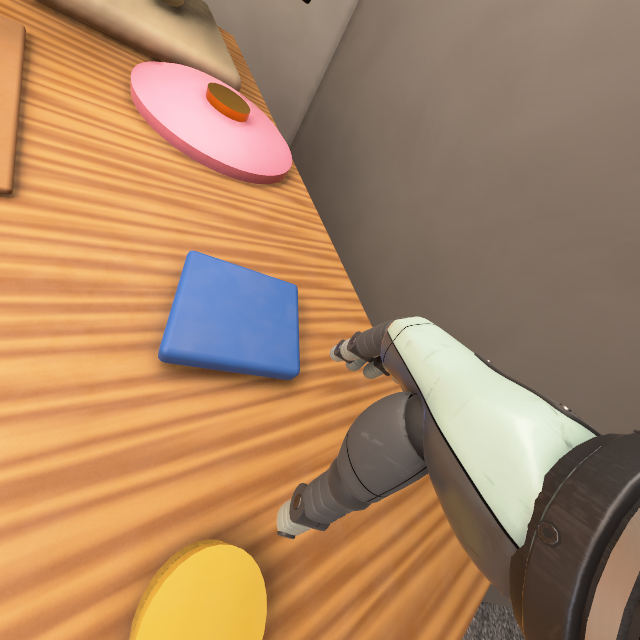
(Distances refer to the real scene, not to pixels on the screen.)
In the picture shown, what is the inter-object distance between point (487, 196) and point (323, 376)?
0.932 meters

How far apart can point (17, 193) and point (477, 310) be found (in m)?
1.180

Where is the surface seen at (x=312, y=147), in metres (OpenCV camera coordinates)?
(-0.048, -1.100, 1.661)

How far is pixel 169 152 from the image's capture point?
0.526 m

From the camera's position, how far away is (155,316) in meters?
0.353

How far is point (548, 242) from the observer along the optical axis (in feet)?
2.662

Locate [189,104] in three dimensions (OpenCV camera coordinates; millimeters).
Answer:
(-281, -464, 561)

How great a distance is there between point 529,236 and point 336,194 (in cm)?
100.3

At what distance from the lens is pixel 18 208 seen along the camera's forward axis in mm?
329

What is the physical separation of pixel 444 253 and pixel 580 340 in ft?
1.683

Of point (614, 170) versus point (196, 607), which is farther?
point (614, 170)

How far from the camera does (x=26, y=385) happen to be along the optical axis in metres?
0.255

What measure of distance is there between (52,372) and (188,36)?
0.926 metres

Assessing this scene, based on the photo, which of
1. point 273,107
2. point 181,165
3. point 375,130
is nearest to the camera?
point 181,165

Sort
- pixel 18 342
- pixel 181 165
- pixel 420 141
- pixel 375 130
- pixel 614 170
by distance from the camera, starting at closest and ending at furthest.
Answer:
pixel 18 342 < pixel 181 165 < pixel 614 170 < pixel 420 141 < pixel 375 130

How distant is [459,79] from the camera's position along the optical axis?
97.8 centimetres

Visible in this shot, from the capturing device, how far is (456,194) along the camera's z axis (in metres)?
1.011

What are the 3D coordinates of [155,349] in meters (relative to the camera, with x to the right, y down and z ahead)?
(-0.210, 0.038, 0.333)

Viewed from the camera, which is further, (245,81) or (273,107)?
(273,107)

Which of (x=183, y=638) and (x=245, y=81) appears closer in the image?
(x=183, y=638)

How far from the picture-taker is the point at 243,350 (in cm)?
35.9

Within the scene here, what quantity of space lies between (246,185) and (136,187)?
0.236m

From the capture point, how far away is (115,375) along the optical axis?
29.7 centimetres
